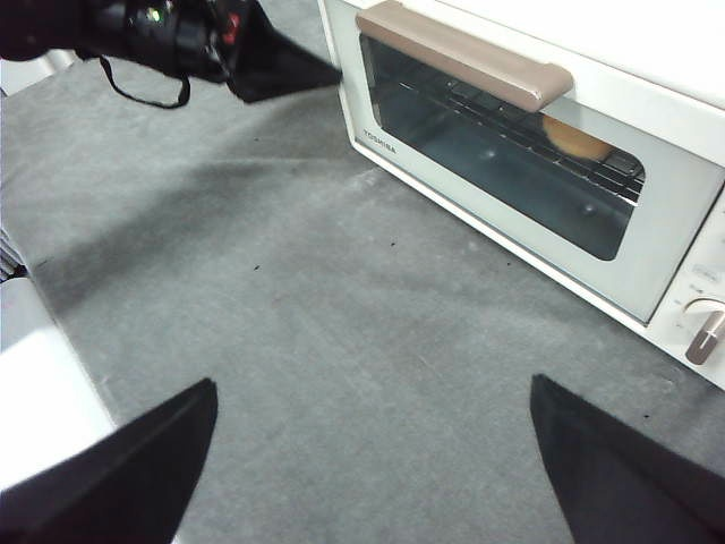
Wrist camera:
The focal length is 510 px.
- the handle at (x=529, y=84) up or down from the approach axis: up
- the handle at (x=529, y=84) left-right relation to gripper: right
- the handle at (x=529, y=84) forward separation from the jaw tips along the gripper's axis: 15.1 cm
